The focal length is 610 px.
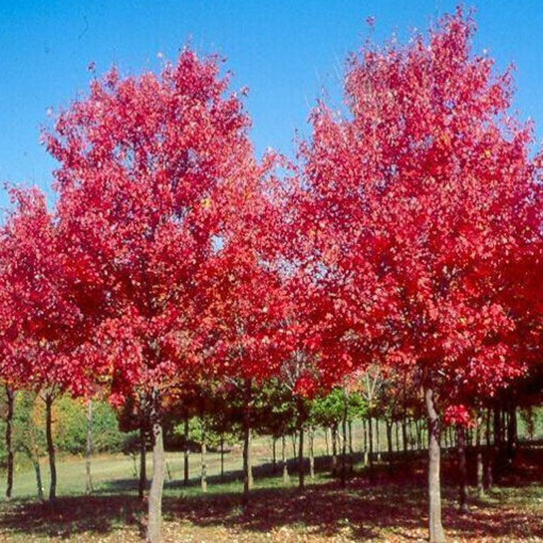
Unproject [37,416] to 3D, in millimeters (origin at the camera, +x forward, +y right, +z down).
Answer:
(55344, -21104, 13114)

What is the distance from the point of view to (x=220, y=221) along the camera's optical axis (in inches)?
613

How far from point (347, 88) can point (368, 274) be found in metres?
5.82

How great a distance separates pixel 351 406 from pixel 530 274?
32706 mm

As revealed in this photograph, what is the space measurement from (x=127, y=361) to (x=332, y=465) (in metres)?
38.5

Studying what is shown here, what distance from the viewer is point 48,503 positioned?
30.2 m

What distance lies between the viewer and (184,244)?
49.4 ft

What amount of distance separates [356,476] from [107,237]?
32415mm

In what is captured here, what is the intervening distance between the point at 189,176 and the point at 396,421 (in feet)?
120

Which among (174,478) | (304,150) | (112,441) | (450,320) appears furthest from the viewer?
(112,441)

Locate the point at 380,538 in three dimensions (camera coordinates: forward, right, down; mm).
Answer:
(15852, 2815, 6915)

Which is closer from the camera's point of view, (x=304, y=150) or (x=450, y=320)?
(x=450, y=320)

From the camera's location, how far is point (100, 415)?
7694cm

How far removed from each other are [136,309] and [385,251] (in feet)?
20.1

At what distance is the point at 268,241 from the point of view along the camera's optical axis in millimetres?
16141

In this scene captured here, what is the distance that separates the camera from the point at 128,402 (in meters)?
40.5

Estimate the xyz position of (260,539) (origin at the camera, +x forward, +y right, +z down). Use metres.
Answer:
(16.72, -0.29, 7.31)

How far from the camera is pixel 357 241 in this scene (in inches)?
556

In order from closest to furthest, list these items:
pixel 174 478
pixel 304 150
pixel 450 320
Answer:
pixel 450 320
pixel 304 150
pixel 174 478

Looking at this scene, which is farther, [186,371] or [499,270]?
[186,371]

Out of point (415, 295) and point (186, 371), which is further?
point (186, 371)

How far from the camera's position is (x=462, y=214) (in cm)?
1346

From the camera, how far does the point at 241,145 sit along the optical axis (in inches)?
672
